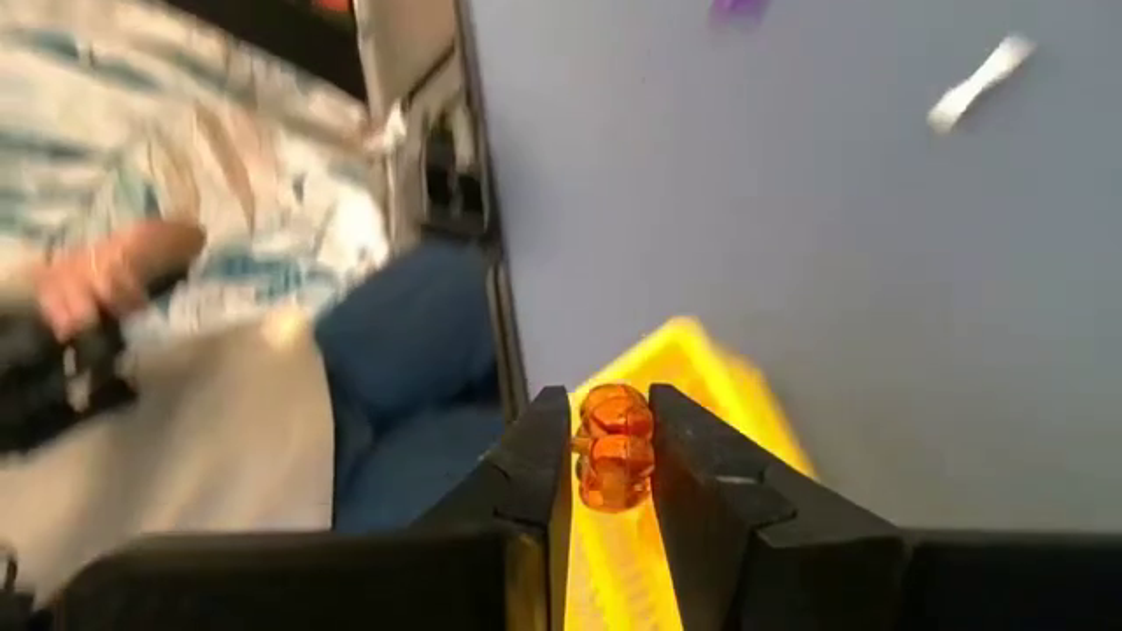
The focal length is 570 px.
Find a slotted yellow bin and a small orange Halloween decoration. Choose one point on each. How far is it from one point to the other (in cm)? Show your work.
Slotted yellow bin: at (621, 589), depth ≈ 24.6 cm
Small orange Halloween decoration: at (614, 437), depth ≈ 9.7 cm
Gap across the image ≈ 9.9 cm
Depth gap = 24.6 - 9.7 = 14.9 cm
Straight-line distance = √(gap across the image² + depth gap²) = √(9.9² + 14.9²) = 17.9 cm
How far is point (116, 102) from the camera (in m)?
1.544
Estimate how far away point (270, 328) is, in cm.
72.9
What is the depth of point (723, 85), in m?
0.256
